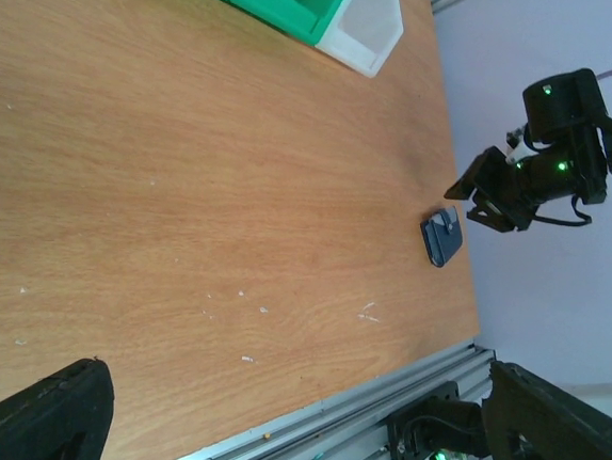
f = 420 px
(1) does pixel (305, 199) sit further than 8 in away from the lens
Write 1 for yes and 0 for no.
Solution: 1
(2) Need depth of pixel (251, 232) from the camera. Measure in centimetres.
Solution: 37.8 cm
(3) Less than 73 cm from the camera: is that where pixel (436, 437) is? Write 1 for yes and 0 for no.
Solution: 1
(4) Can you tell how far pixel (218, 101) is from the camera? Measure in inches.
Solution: 14.7 in
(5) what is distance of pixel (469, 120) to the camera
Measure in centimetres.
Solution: 84.2 cm
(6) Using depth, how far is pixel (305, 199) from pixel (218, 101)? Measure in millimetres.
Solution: 135 mm
